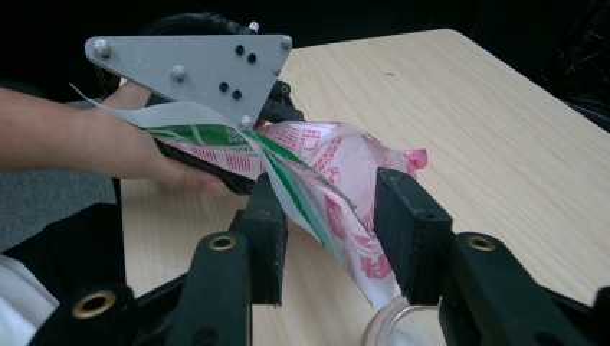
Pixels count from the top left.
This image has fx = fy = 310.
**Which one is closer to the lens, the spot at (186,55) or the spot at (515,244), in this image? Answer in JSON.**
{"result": "spot at (186,55)"}

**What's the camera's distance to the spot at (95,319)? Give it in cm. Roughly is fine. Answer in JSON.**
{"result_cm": 5}

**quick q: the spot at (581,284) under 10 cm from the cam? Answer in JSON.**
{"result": false}

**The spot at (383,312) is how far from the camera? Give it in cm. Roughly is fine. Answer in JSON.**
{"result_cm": 16}

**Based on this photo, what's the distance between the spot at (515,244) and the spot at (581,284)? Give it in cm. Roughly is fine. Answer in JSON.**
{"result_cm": 6}

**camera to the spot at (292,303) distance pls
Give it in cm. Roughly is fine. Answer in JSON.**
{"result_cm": 25}

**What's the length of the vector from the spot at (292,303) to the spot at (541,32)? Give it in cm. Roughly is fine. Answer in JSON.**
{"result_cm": 155}

